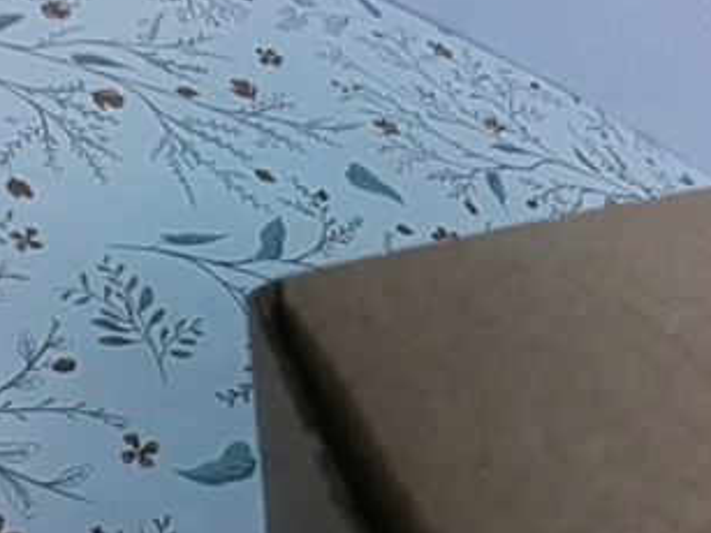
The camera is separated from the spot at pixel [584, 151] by 52 cm.
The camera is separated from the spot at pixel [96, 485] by 22 cm.
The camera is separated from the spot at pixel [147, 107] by 35 cm.
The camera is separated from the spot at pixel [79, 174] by 31 cm.
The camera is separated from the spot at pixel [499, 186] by 43 cm.
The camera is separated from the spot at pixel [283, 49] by 43 cm.
